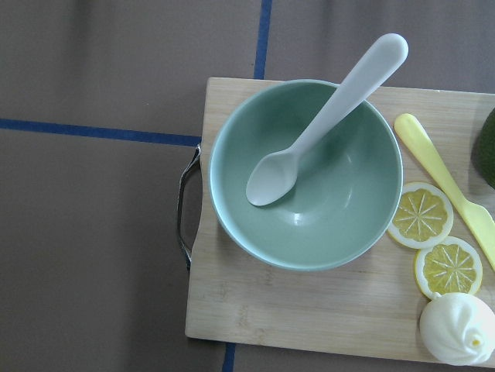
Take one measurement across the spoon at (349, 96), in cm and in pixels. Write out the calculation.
Physical size: about 16.0 cm
Opposite edges: (249, 201), (404, 40)
Size in pixels = sqrt((404 - 249)^2 + (201 - 40)^2) = 223 px
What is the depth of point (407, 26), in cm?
34.0
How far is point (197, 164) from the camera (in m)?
0.34
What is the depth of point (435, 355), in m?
0.29
